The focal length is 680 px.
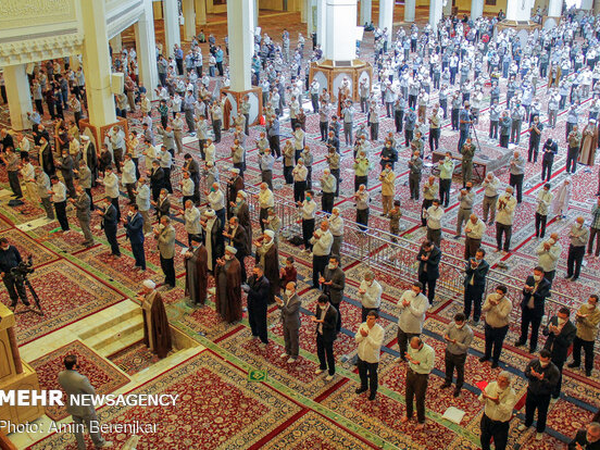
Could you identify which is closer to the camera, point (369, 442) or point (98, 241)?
point (369, 442)

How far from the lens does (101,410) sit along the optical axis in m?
7.85

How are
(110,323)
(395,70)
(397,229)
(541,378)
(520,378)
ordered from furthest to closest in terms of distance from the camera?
1. (395,70)
2. (397,229)
3. (110,323)
4. (520,378)
5. (541,378)

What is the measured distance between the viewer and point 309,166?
529 inches

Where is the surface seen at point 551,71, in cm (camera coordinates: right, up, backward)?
(836, 511, -2240)

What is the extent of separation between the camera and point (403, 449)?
709cm

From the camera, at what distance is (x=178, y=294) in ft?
33.8

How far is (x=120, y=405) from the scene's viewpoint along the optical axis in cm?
793

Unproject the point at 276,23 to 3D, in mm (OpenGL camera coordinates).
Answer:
(-1388, 11988, -40375)

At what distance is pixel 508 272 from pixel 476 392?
343 centimetres

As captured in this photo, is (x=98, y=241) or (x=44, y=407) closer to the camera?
(x=44, y=407)

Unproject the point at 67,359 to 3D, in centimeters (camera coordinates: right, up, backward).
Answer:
(-230, -133, -677)

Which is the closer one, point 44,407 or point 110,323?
point 44,407

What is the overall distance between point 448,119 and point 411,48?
510 inches

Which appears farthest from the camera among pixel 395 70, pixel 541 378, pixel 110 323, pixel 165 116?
pixel 395 70

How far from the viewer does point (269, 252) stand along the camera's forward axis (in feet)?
31.8

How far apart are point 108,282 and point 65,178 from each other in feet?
12.7

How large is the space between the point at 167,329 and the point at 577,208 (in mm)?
8570

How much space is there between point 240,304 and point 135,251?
243cm

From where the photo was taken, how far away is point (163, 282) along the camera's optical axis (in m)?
10.7

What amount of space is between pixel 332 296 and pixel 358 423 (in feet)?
6.39

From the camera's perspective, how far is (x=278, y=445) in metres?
7.27

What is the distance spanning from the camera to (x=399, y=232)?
12.2 m
